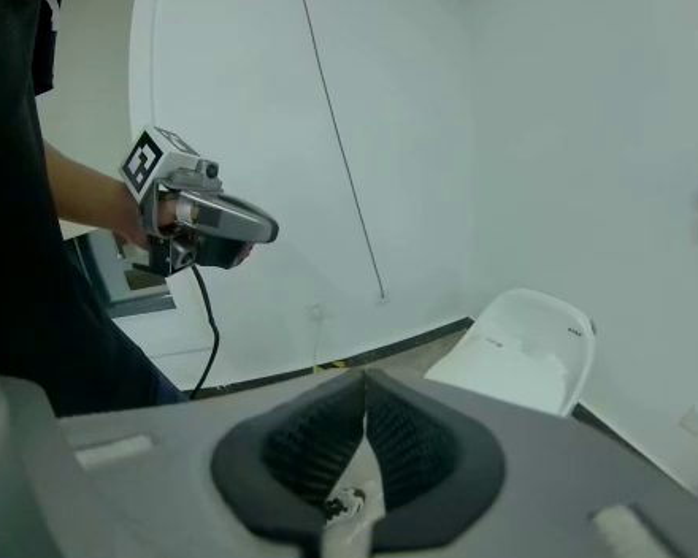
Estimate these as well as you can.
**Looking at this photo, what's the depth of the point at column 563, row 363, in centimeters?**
58.0 cm.

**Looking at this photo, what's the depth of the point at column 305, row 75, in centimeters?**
77.7 cm.

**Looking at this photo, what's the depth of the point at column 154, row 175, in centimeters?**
19.2 cm.

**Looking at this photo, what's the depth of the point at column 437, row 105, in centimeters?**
94.0 cm.

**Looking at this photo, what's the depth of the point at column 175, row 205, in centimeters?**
21.7 cm.

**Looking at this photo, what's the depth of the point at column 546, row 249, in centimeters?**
84.2 cm.

